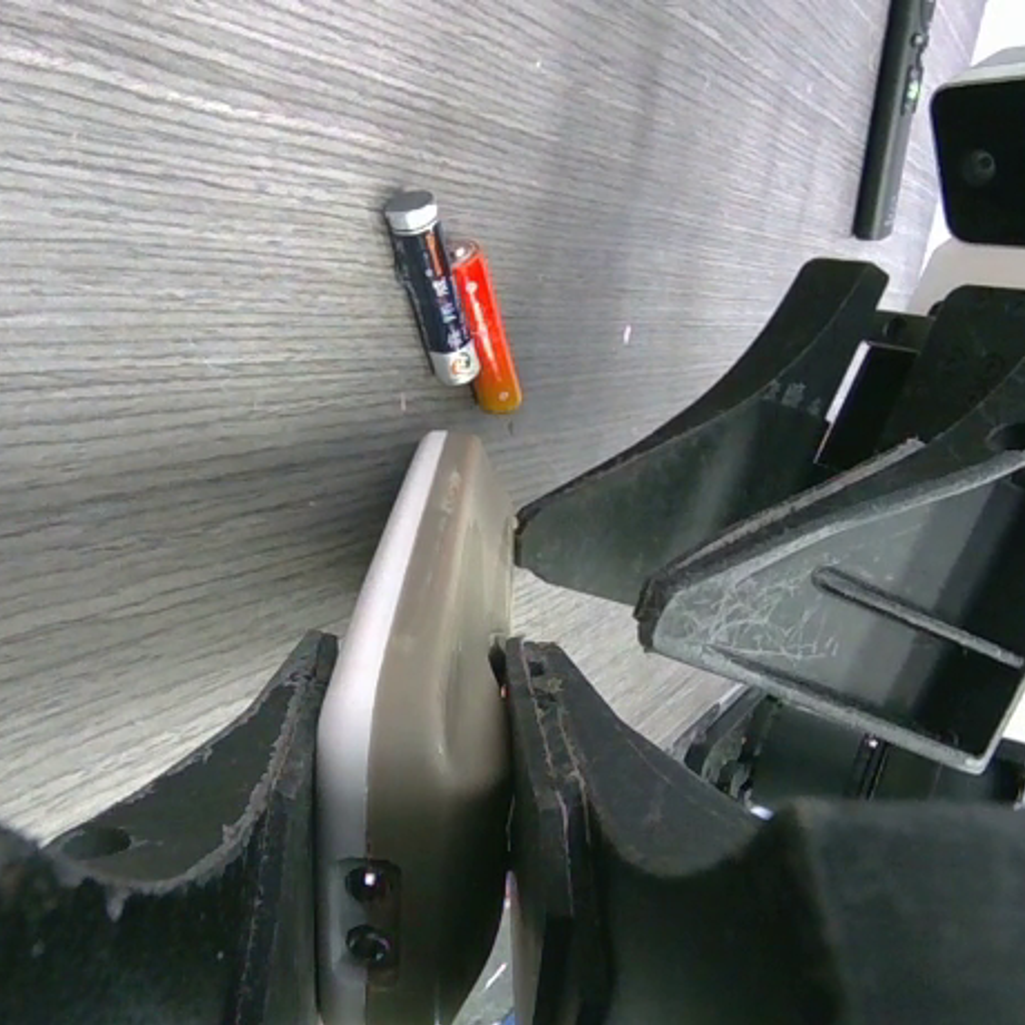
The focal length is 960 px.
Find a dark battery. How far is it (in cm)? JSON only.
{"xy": [422, 261], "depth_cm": 19.2}
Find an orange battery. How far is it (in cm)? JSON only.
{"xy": [495, 388], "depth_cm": 22.4}
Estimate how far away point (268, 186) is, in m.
0.162
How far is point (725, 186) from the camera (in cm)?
33.6
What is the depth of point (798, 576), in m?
0.177
